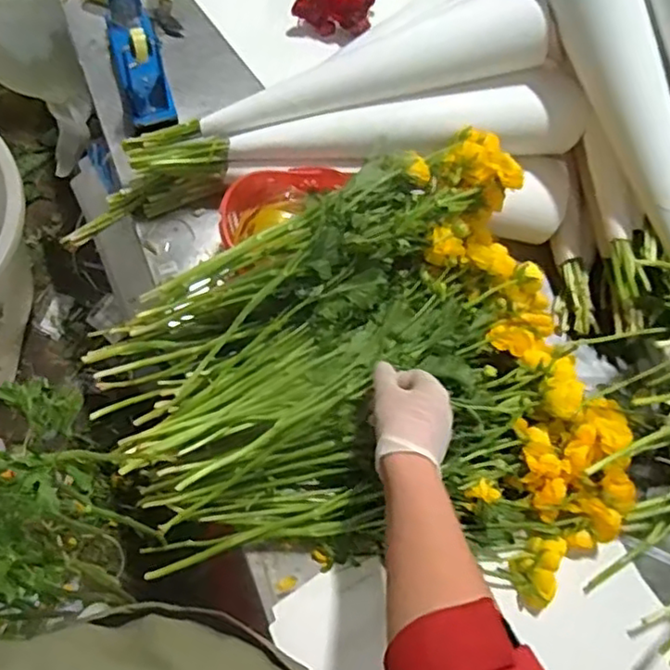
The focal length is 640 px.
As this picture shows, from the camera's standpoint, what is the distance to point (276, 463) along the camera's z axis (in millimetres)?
661

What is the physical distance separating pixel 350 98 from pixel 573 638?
2.061ft

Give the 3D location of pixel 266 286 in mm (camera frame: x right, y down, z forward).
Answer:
(-73, -50, 665)

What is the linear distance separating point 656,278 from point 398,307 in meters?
0.286

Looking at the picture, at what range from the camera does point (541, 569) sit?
657mm

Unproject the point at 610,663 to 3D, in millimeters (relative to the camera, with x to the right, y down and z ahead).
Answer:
(263, 319, 662)

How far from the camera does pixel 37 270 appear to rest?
1.551 m

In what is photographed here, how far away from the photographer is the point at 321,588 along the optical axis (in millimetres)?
648

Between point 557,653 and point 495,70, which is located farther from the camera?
point 495,70

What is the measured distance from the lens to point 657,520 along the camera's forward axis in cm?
70.4

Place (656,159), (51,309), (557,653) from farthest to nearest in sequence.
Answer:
(51,309) → (656,159) → (557,653)

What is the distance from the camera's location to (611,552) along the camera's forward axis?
2.285 ft

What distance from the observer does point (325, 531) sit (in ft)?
2.118

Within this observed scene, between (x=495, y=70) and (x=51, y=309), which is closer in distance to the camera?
(x=495, y=70)

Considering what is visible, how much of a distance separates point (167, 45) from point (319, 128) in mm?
319

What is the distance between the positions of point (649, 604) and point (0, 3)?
5.729 feet

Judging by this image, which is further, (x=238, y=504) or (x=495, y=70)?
(x=495, y=70)

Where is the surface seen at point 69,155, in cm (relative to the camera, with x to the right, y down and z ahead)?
(-68.1, -46.2, 156.9)

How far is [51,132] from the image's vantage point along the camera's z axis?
67.73 inches

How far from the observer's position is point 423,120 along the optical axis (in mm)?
795

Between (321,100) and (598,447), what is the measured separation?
1.610 feet

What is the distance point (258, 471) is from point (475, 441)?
22.7 centimetres

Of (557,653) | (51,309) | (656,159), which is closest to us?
(557,653)
